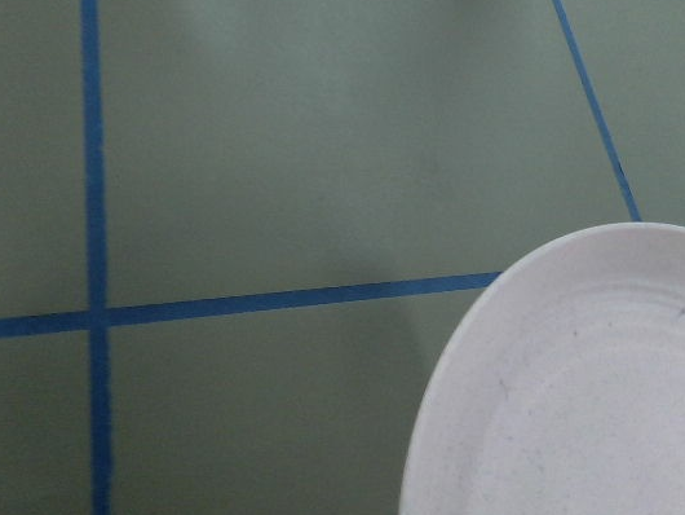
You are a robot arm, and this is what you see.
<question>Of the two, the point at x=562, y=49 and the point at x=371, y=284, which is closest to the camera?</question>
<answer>That would be the point at x=371, y=284.</answer>
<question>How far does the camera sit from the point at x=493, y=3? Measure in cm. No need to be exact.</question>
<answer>Its depth is about 49 cm.</answer>
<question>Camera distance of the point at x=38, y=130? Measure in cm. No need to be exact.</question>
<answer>It's 33 cm away.</answer>
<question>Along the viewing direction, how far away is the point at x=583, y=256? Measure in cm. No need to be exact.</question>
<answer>21 cm.</answer>
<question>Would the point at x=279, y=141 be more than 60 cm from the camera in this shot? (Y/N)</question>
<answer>N</answer>
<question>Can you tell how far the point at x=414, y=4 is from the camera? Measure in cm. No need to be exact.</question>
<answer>Close to 46 cm.</answer>
